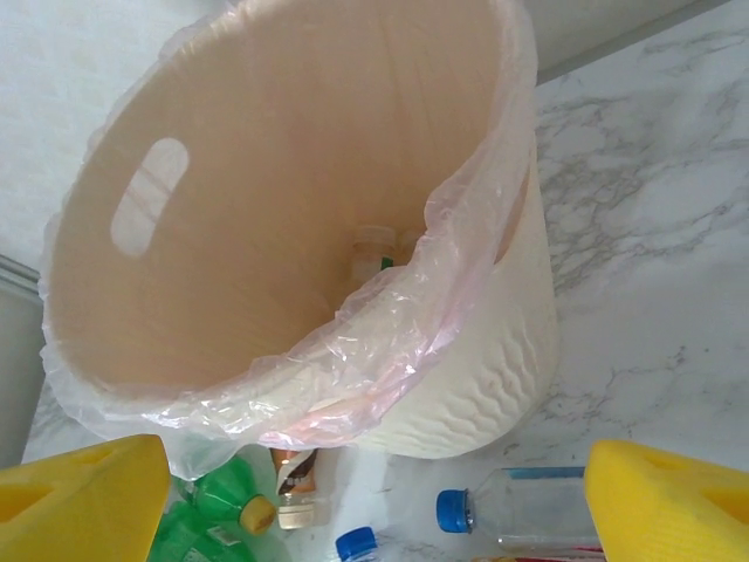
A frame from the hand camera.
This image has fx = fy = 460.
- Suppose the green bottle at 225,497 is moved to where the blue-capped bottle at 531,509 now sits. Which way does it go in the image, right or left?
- right
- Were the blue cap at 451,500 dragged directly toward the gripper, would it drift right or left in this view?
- left
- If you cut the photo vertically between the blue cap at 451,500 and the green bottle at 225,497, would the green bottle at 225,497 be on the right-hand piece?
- no
